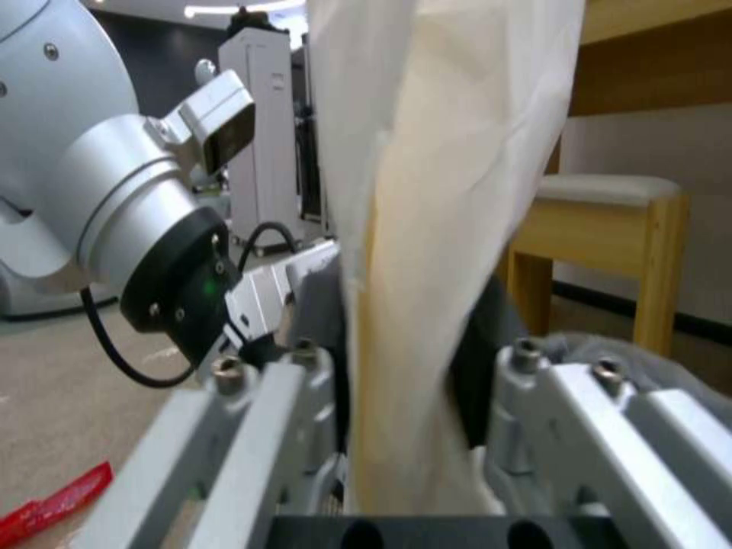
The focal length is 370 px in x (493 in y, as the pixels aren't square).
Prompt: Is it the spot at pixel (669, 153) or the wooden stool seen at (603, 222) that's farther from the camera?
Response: The spot at pixel (669, 153)

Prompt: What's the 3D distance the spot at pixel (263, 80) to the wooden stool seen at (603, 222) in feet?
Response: Approx. 6.0 feet

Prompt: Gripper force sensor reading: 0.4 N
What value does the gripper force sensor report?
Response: The gripper force sensor reports 0.4 N.

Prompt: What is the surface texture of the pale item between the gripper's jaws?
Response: Its surface appears thin, creased and slightly translucent.

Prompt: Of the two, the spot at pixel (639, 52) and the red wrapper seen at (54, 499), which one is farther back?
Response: The spot at pixel (639, 52)

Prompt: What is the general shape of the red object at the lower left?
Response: It is long and narrow.

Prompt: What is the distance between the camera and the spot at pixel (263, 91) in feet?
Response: Approx. 6.9 feet

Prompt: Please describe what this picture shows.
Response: The picture shows a pale, translucent item held upright between the metal jaws of a gripper, with a silver and black robotic arm to the left, wooden furniture to the right, and a red object at the lower left.

